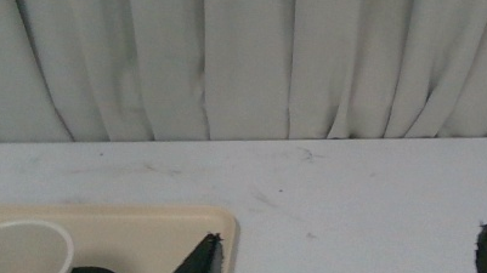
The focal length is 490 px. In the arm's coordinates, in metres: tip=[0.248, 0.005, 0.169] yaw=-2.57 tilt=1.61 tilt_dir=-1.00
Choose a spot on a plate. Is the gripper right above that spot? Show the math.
Plate: at (173, 235)
Going straight down, the gripper lands: below the picture
Offset right in the picture ≈ -0.129 m
Offset up in the picture ≈ 0.301 m
Picture right, in the arm's axes = (cos(yaw), sin(yaw)) = (cos(-2.57), sin(-2.57)) = (-0.841, -0.541)
Picture up, in the arm's axes = (-sin(yaw), cos(yaw)) = (0.541, -0.841)
Move = offset right × picture right + offset up × picture up = -0.129 × (-0.841, -0.541) + 0.301 × (0.541, -0.841) = (0.271, -0.183) m
Goal = tip + move = (0.248, 0.005) + (0.271, -0.183) = (0.519, -0.178) m
Length of the move = √(0.271² + (-0.183)²) = 0.327 m
Lined up (within 0.02 m)? 0.327 ≥ 0.02, so no
